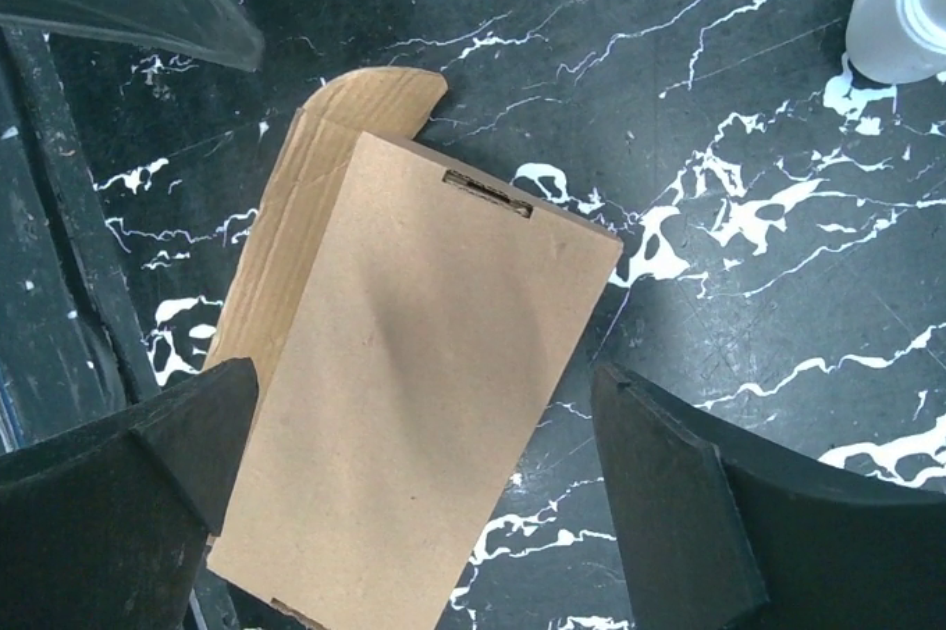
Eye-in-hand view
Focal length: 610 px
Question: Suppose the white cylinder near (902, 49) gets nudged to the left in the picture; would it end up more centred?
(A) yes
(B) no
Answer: A

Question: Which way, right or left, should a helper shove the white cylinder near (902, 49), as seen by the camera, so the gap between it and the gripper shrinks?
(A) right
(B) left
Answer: B

